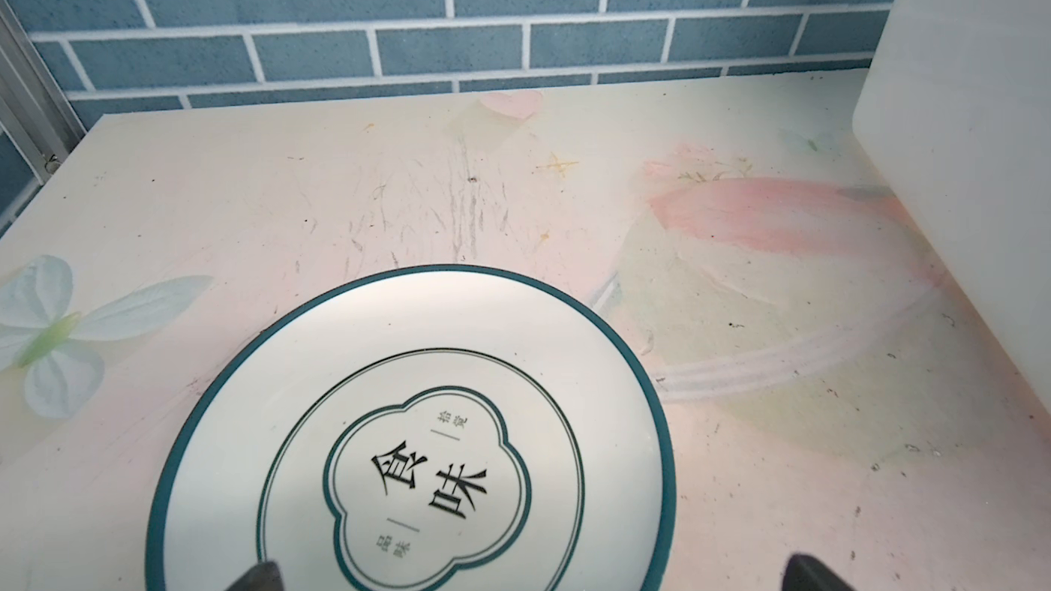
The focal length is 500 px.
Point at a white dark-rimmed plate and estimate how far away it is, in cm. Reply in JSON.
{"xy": [426, 445], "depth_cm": 20.1}
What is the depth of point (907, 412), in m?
0.221
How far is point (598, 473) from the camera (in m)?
0.191
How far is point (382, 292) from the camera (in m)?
0.245
